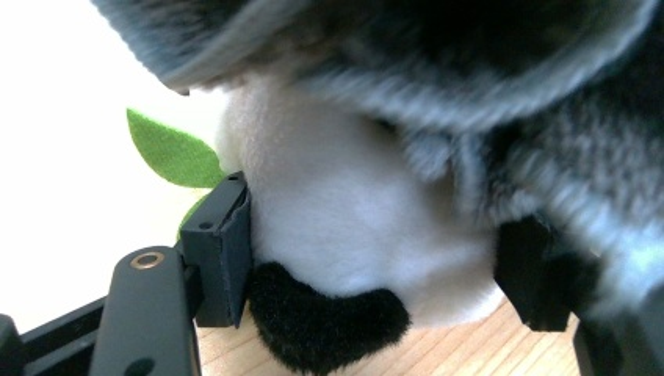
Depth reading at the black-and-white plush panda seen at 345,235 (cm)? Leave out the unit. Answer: 8.1
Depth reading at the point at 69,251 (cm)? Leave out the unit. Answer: 12.5
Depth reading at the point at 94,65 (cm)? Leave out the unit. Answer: 18.9
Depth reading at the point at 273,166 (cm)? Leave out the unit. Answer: 8.4
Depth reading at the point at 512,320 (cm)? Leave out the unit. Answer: 15.4
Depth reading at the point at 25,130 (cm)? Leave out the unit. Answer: 15.2
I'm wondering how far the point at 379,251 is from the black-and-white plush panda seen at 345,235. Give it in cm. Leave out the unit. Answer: 0.9
